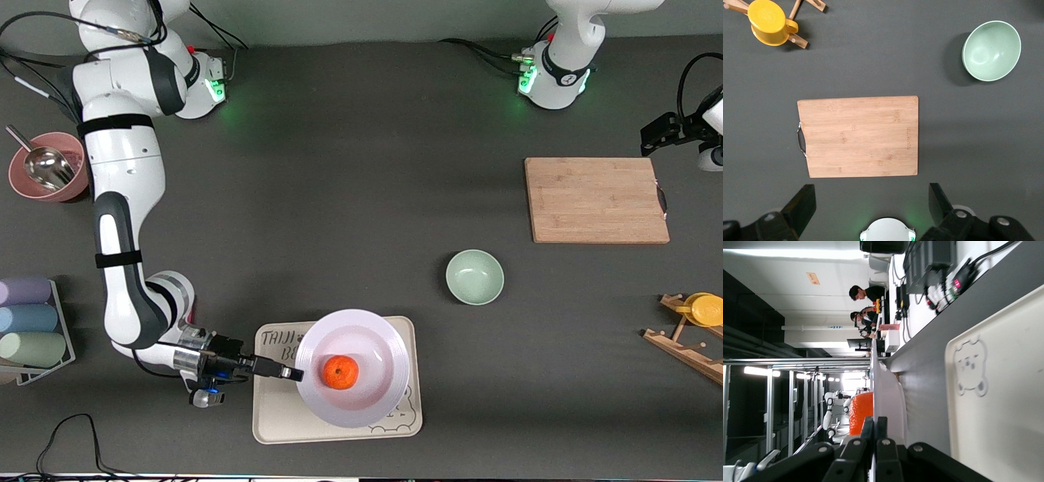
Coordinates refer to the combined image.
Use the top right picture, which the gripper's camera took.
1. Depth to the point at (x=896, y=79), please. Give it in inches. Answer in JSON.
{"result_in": 20.6}
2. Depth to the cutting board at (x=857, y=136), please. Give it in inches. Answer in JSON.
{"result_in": 21.8}
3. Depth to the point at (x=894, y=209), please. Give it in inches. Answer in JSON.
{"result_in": 24.9}
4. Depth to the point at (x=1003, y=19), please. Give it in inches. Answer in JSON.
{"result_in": 19.0}
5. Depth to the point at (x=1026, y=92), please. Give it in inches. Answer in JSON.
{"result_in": 20.8}
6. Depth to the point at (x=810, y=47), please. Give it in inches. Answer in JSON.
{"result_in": 19.8}
